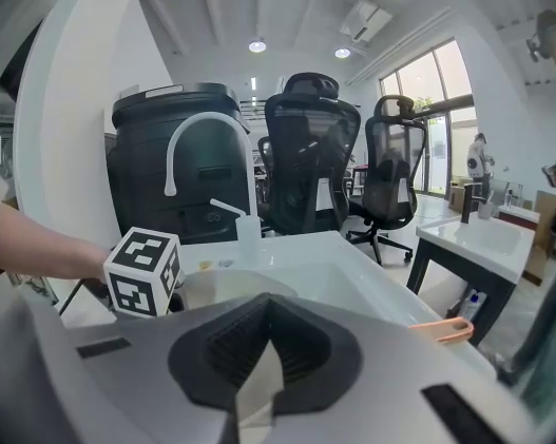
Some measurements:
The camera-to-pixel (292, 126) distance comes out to 613 mm.
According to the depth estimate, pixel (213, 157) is 518 mm from the camera.
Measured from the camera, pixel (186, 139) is 466 mm away.
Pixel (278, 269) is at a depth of 364 mm.
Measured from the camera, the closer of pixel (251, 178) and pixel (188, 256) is pixel (251, 178).
